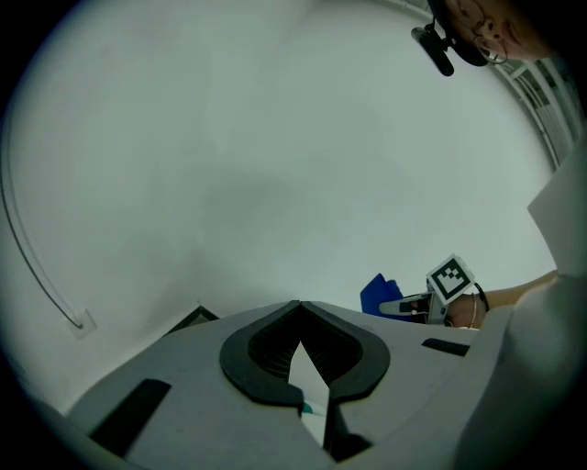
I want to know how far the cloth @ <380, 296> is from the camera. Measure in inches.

Approx. 10.6 inches

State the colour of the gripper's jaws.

Black

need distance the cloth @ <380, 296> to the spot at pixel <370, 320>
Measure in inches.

Approx. 10.2 inches

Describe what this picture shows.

A fisheye view past a gripper's black jaws shows a pale wall, a person wearing glasses and a head-mounted device at the top right, and their hand beside a device with a black-and-white square marker.

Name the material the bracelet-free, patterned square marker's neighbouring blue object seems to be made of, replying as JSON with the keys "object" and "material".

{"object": "blue object", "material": "plastic"}

